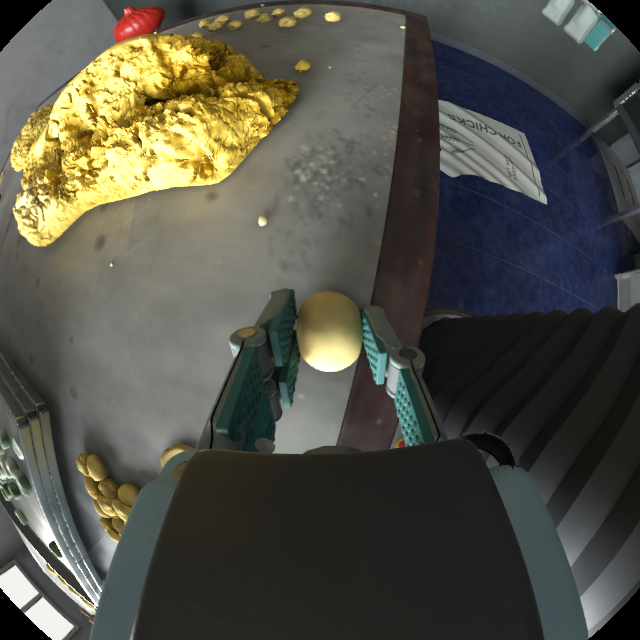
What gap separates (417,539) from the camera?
0.013m

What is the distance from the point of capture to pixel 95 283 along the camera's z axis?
0.566 ft

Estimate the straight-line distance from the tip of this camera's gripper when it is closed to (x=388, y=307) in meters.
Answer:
0.053

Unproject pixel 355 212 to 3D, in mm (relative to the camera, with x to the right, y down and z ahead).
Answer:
(25, -76, 165)

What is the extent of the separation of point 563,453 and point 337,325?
0.599ft

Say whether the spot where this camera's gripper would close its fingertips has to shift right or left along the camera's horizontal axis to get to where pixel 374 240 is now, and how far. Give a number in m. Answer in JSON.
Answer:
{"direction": "right", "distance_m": 0.032}

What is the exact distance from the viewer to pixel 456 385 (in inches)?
11.51

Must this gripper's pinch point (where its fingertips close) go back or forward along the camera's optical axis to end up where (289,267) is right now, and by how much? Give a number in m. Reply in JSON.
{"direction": "forward", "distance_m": 0.034}

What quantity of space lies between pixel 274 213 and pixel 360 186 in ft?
0.217

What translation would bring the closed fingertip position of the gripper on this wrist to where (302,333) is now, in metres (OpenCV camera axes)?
(-0.014, -0.002, -0.001)

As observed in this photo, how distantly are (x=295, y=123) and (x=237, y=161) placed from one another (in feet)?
0.206

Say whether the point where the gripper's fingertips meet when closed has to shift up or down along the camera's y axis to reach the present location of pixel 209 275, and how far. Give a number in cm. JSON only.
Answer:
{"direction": "up", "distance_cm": 4.1}

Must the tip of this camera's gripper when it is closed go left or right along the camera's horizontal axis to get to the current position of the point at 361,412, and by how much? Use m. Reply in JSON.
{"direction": "right", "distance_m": 0.023}

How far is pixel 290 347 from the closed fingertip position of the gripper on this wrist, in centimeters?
2.2

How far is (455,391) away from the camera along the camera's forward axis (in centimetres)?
28.6

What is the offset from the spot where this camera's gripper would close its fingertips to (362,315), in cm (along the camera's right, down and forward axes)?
(1.9, -1.2, 0.8)

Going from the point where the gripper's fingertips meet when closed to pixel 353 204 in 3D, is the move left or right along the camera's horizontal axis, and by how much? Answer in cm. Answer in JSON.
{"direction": "right", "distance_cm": 1.9}

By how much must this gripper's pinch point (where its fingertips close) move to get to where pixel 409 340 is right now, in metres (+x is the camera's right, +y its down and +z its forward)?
(0.055, 0.004, 0.029)

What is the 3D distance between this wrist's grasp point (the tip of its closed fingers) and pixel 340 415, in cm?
6.4

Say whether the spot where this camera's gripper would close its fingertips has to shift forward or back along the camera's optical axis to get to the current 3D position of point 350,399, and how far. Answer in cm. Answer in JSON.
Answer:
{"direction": "forward", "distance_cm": 2.9}
